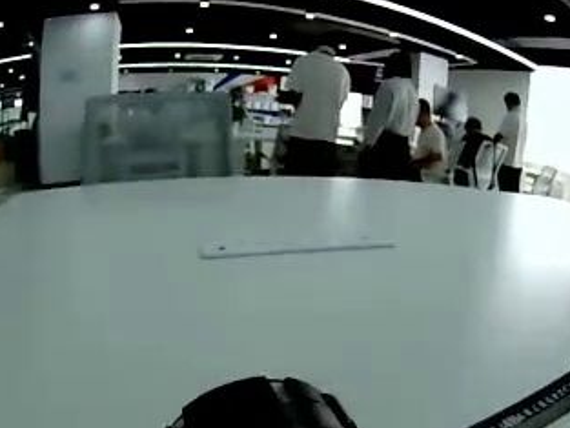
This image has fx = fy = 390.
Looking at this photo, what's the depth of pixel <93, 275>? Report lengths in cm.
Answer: 40.6 cm
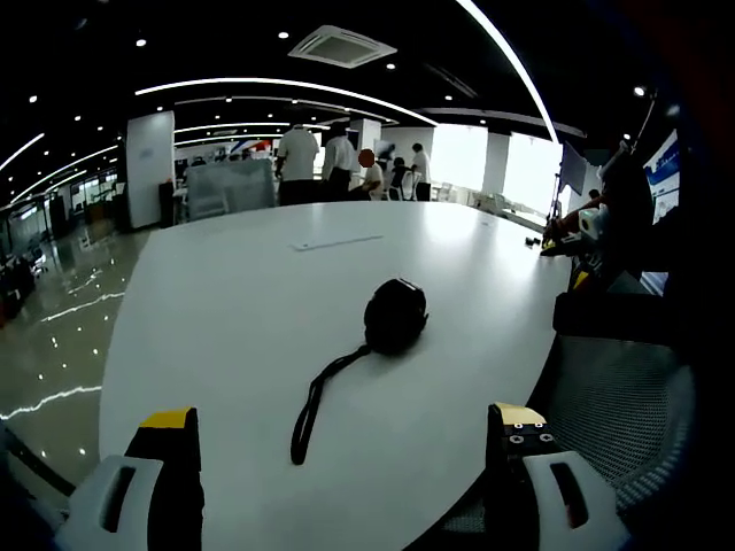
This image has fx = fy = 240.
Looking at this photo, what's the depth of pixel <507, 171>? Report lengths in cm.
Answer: 479.3 cm
